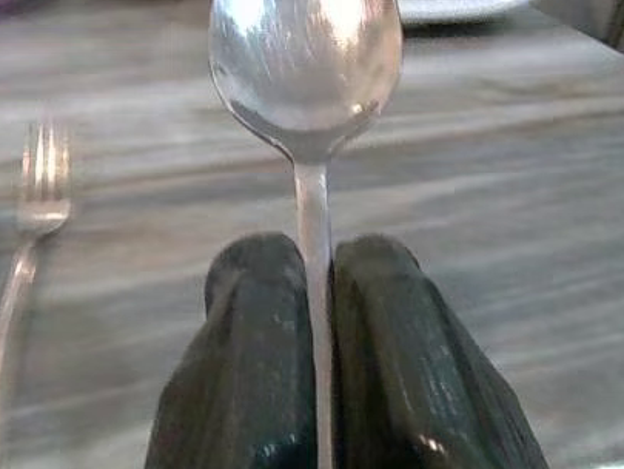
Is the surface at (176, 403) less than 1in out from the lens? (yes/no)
No.
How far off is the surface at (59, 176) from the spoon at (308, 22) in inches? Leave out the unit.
8.8
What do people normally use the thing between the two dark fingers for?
Scooping, stirring or eating food
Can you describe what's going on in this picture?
A gripper with two dark fingers is holding a shiny metal spoon upright by its handle, over a surface with a grey, streaky wood-like pattern. A fork lies off to the left, and part of a pale object shows at the top edge. The view is a little blurry.
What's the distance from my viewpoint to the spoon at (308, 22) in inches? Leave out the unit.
4.8
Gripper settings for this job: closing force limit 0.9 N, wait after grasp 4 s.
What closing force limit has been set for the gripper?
The closing force limit is set to 0.9 N.
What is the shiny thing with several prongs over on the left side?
A metal fork
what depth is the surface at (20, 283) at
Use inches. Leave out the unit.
9.1
